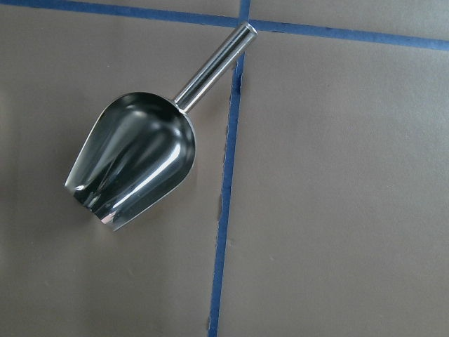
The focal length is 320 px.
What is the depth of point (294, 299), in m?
0.354
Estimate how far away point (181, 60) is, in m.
0.333
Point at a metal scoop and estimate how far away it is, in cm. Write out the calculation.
Position in the image: (136, 154)
Endpoints: (83, 205), (255, 32)
Apparent size = √((255 − 83)² + (205 − 32)²) = 244 px
Real size ≈ 23.3 cm
Depth = focal length × real size ÷ apparent size = 320 × 23.3 ÷ 244 = 30.6 cm
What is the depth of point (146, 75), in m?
0.333
